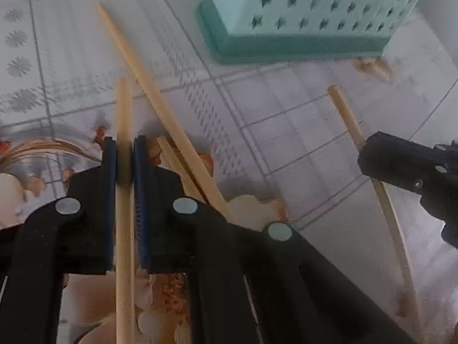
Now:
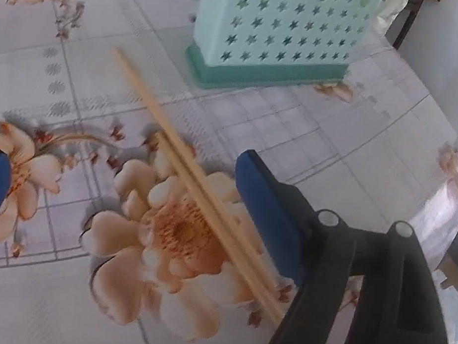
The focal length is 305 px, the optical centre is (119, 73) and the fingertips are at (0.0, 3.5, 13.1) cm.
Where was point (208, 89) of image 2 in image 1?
[227, 65]
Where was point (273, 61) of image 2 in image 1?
[314, 30]
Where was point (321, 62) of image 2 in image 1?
[366, 33]
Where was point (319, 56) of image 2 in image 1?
[364, 26]
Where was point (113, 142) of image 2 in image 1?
[96, 152]
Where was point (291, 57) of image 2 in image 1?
[335, 26]
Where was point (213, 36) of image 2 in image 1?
out of view
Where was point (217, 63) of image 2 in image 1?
[244, 32]
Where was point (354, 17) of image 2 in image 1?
out of view
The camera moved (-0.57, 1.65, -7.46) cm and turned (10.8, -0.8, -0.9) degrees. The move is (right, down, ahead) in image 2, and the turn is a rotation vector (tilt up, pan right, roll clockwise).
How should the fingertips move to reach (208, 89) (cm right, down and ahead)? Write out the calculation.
Match in image 1: (227, 65)
Lens distortion: small
With the camera's turn undone = (227, 65) rotated by (-10.8, 0.8, 0.9) degrees = (233, 125)
Shift in y = 125 - 89 = 36 px
Pixels from centre = 125 - 73 = 52 px
Depth = (focal length * move down - pixels from centre * move ahead) / shift = (305 * 1.65 - 52 * (-7.46)) / 36 = (503.25 - (-387.92)) / 36 = 891.17 / 36 = 24.8 cm
Right of the camera ~ 7.4 cm
Down from the camera ~ 1.3 cm
Offset = (right, down, depth) - fingertips = (7.4, 1.3, 24.8) - (0.0, 3.5, 13.1) = (7.4, -2.2, 11.7) cm
Is that point where the fingertips would close? no
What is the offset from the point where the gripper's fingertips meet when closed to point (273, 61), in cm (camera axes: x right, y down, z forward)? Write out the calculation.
Match in image 1: (314, 30)
Lens distortion: too large to triangulate
Estimated depth ~ 24.4 cm
Right of the camera ~ 13.5 cm
Down from the camera ~ -1.1 cm
Offset = (right, down, depth) - fingertips = (13.5, -1.1, 24.4) - (0.0, 3.5, 13.1) = (13.5, -4.6, 11.3) cm
Is that point where the fingertips would close? no
